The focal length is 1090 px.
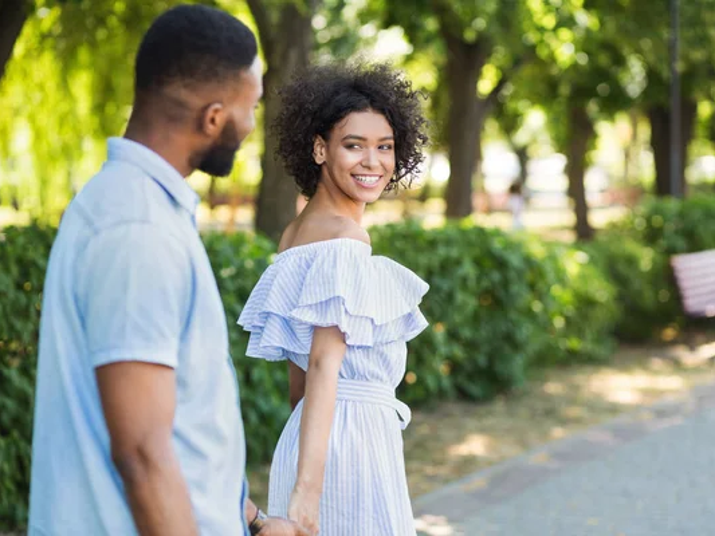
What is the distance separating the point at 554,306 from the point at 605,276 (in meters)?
2.29

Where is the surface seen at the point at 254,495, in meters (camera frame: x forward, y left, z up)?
(6.34, 0.60, -1.33)

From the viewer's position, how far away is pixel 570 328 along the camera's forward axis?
34.7ft

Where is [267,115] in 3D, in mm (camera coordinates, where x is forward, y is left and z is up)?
(9945, 823, 1394)

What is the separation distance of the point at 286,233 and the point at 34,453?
47.5 inches

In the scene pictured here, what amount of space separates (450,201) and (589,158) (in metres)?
11.3

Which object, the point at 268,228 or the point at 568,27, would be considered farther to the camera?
the point at 568,27

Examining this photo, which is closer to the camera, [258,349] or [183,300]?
[183,300]

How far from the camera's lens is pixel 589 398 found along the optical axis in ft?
30.5

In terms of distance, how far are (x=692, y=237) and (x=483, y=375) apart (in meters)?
4.84

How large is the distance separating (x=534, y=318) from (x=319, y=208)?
6.80 meters

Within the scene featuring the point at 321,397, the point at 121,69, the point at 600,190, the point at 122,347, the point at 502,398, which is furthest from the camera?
the point at 600,190

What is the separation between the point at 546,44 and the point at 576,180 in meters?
9.78

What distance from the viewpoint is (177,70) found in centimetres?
183

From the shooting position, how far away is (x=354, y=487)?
2752 mm

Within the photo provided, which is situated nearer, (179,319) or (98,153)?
(179,319)

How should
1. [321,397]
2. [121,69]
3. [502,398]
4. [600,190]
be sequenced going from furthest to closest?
[600,190] > [121,69] > [502,398] > [321,397]

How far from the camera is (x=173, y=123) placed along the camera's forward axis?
1856 mm

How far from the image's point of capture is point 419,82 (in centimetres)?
2867

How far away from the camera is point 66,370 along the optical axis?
5.77 ft

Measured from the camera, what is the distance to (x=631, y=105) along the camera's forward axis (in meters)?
19.2

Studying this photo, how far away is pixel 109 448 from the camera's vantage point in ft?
5.73

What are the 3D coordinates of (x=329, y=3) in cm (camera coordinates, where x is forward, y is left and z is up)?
(1566, 41, 382)
